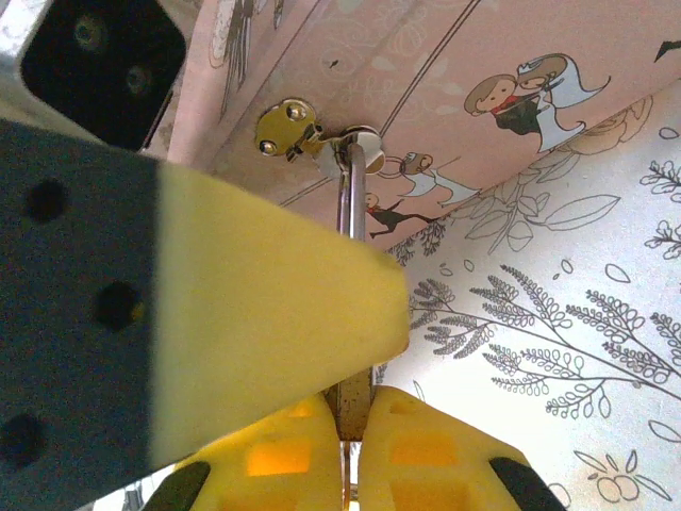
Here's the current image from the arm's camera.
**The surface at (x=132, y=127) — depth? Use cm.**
12.1 cm from the camera.

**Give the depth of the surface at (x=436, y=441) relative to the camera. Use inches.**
Maybe 2.7 in.

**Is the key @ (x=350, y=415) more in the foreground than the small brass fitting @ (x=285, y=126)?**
Yes.

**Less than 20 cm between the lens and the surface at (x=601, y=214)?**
Yes.

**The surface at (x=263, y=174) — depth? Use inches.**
Estimated at 5.1 in.

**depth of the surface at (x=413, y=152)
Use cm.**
Somewhere near 12.5 cm.

